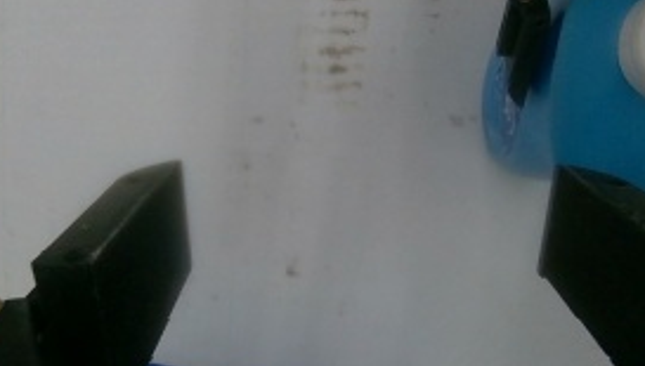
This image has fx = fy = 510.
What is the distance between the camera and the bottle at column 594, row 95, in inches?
~6.1 inches
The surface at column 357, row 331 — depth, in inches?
~13.5 inches
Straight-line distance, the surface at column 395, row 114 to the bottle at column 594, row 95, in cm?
~17.2 centimeters
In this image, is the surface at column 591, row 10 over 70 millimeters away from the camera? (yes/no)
yes
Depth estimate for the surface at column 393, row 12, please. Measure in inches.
~12.3 inches
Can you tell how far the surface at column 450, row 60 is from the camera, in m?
~0.312 meters
